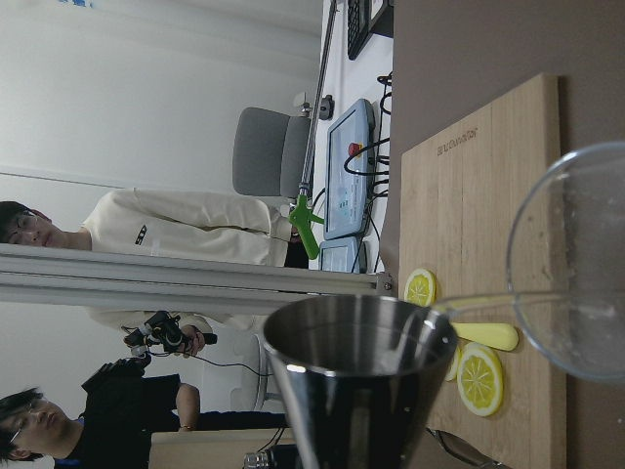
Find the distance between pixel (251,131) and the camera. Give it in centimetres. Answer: Estimated at 226.2 cm.
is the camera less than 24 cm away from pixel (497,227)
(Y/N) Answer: N.
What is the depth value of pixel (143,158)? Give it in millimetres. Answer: Somewhere near 2468 mm.
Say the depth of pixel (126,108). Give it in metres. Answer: About 2.463 m.
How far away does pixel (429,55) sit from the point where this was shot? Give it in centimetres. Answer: 59.5 cm, roughly.
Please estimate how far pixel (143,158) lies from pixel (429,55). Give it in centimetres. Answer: About 216.8 cm apart.
